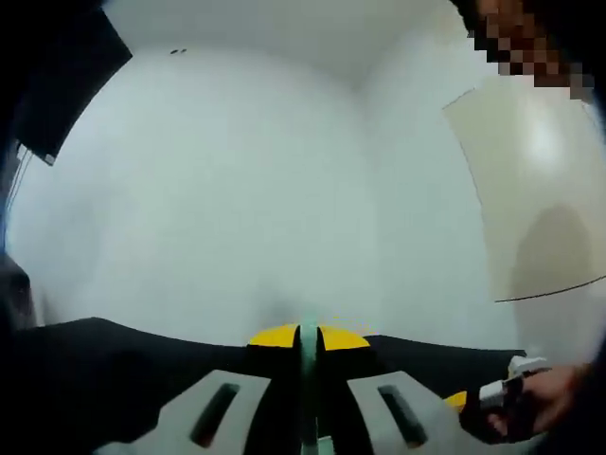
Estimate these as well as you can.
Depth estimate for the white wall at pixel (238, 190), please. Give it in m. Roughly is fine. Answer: 0.72 m.
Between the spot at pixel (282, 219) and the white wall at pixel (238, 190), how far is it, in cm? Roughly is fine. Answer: 21 cm.
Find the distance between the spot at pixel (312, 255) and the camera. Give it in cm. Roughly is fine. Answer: 78 cm.
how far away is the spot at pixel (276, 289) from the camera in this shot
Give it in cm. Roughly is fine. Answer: 70 cm.
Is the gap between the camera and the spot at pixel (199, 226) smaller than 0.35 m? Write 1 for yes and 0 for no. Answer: 0
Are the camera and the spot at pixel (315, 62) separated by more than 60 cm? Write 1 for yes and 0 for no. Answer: 1
